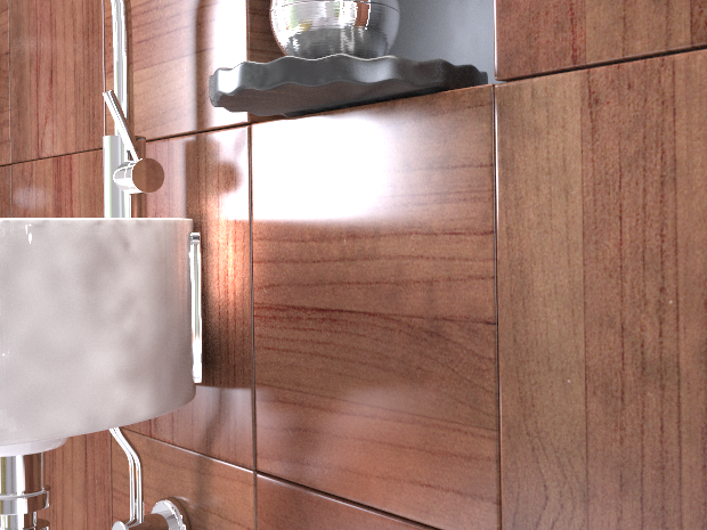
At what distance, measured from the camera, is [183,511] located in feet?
3.45

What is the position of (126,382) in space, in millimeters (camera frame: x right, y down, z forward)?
(-181, 93, 829)

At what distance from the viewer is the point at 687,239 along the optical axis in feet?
1.83

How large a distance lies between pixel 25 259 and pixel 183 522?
0.39 meters

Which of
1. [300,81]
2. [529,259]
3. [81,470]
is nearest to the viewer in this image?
[529,259]

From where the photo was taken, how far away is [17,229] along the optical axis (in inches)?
30.1

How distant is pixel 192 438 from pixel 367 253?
0.35 meters

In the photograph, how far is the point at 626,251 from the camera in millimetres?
591

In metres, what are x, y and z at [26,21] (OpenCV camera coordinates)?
(-0.43, -0.33, 1.38)

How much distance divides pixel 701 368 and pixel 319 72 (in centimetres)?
33

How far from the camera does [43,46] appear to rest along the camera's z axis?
4.36 ft

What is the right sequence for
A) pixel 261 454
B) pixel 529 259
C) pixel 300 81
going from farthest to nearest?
pixel 261 454
pixel 300 81
pixel 529 259

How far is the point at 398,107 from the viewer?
29.8 inches

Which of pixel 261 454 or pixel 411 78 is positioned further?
pixel 261 454

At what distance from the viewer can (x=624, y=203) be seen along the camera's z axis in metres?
0.59

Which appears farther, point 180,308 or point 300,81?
point 180,308

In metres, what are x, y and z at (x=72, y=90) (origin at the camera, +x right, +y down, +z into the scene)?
(-0.34, -0.21, 1.26)

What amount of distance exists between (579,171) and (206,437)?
1.75ft

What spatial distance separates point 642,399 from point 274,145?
433 mm

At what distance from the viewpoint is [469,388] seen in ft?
2.32

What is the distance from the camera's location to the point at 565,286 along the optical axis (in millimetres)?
632

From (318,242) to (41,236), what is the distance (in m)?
0.22

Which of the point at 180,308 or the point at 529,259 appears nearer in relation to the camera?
the point at 529,259
